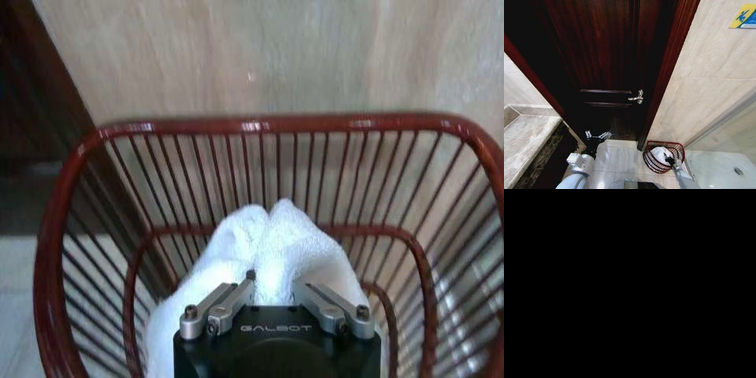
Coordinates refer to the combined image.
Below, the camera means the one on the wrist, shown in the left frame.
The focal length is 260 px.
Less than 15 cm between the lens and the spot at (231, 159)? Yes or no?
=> no
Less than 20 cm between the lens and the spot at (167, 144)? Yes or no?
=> no
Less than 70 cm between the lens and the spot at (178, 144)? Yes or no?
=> yes
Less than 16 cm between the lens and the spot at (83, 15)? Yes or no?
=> no
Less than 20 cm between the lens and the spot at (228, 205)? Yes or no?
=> no
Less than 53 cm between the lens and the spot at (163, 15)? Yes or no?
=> yes
